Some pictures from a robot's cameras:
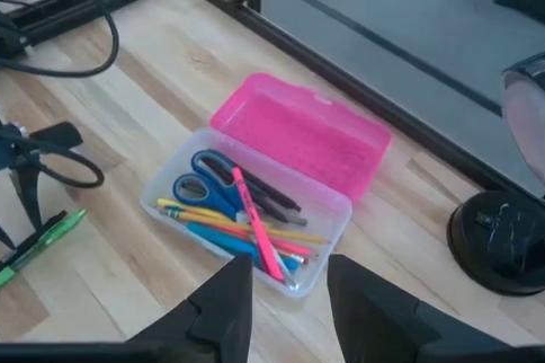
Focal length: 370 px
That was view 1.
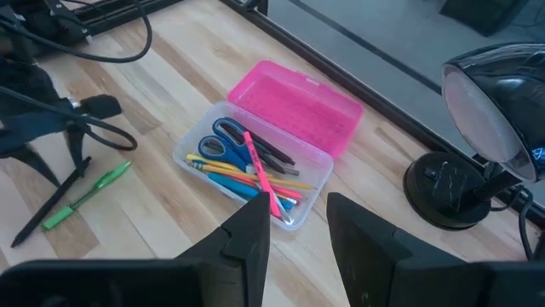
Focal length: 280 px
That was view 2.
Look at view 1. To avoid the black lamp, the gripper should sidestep left.
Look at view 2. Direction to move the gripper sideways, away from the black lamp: left.
